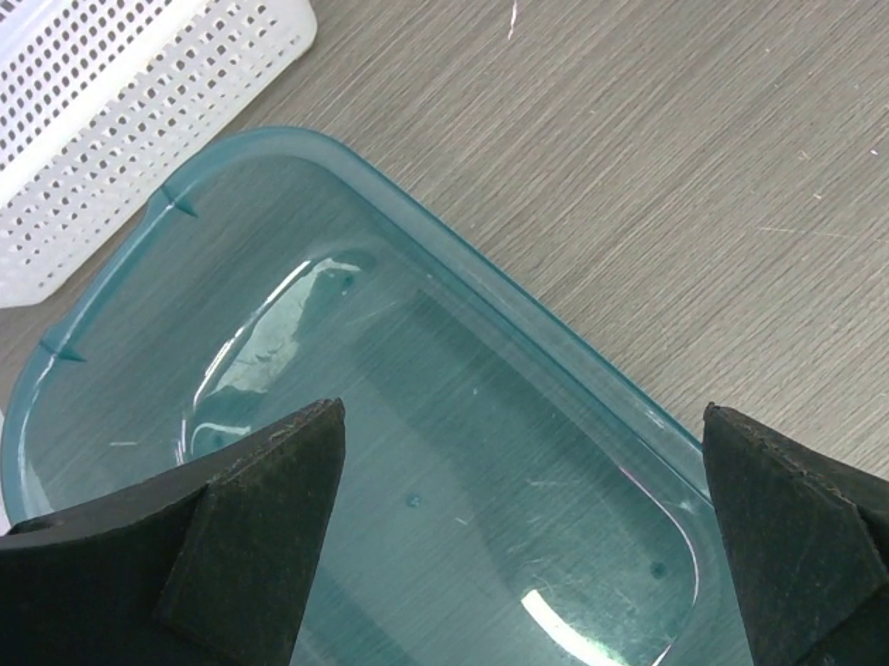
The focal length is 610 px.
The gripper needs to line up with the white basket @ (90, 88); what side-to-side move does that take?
left by 21.1 cm
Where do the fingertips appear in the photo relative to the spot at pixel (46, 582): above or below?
above
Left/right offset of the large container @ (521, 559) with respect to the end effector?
left by 0.3 cm
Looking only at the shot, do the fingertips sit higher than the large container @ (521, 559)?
yes
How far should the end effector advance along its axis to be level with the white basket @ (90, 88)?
19.8 cm
